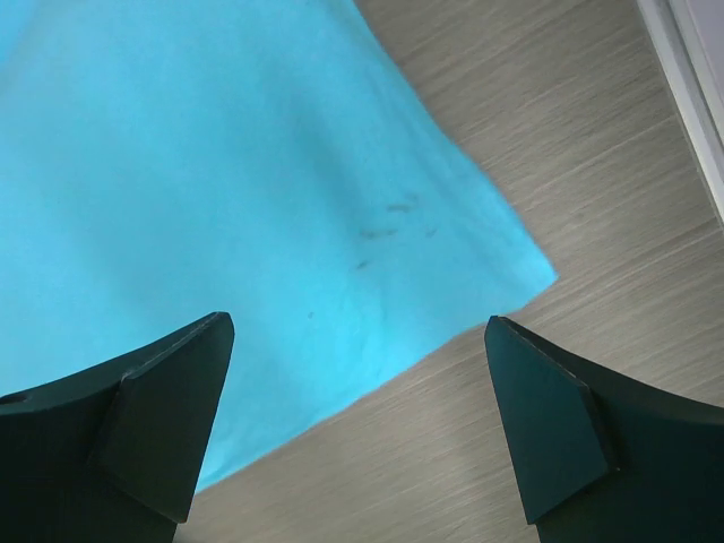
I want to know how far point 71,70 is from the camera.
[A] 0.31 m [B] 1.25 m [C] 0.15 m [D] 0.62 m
A
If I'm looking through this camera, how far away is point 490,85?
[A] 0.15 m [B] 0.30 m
B
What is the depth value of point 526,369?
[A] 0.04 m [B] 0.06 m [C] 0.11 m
C
